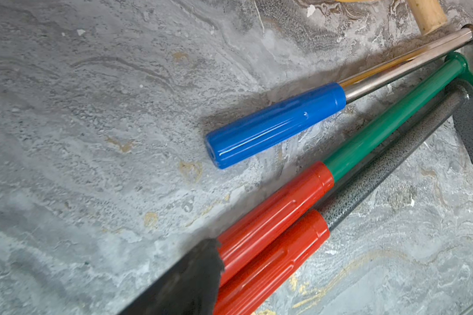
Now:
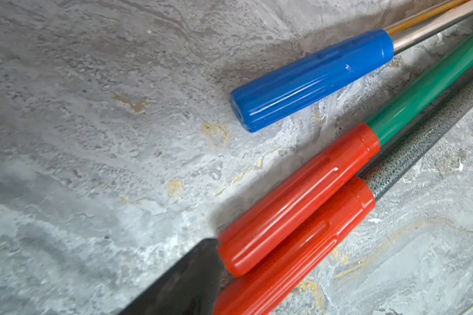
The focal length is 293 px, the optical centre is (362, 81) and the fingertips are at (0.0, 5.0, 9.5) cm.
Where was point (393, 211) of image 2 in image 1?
[349, 243]
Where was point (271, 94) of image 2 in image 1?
[239, 136]
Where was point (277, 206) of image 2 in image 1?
[240, 235]
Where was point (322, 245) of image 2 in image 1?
[280, 270]
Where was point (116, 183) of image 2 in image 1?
[100, 214]
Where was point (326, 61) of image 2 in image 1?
[287, 109]
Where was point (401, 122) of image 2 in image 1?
[353, 160]
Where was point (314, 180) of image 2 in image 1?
[274, 211]
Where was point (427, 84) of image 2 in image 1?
[377, 128]
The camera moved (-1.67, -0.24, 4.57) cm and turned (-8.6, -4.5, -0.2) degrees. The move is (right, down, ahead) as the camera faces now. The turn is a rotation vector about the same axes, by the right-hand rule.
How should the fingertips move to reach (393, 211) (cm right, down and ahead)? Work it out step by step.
Match in image 1: (349, 243)
Lens distortion: small
Corrected for the turn = (349, 243) rotated by (8.6, 4.5, 0.2) degrees = (372, 190)
Parallax in x = 372 - 393 = -21 px
Pixels from centre = 372 - 362 = 10 px
Depth = (focal length · move right - pixels from centre · move ahead) / parallax = (293 · (-1.67) - 10 · 4.57) / (-21) = (-489.31 - 45.7) / (-21) = -535.01 / (-21) = 25.5 cm
Right of the camera ≈ 2.7 cm
Down from the camera ≈ 10.6 cm
From the fingertips = (right, down, depth) - fingertips = (2.7, 10.6, 25.5) - (0.0, 5.0, 9.5) = (2.7, 5.6, 16.0) cm
Would closing now pinch that exact spot? no
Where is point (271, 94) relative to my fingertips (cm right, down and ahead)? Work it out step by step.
Match in image 1: (239, 136)
Lens distortion: small
Corrected for the turn = (239, 136) rotated by (8.6, 4.5, 0.2) degrees = (267, 90)
Parallax in x = 267 - 271 = -4 px, too small to triangulate
Estimated depth ≈ 16.4 cm
Right of the camera = (x - centre x) · depth / focal length = (271 - 362) · 16.4 / 293 = -5.1 cm
Down from the camera = (y - centre y) · depth / focal length = (94 - 81) · 16.4 / 293 = 0.7 cm
From the fingertips = (right, down, depth) - fingertips = (-5.1, 0.7, 16.4) - (0.0, 5.0, 9.5) = (-5.1, -4.3, 6.9) cm
Would closing now pinch that exact spot? no
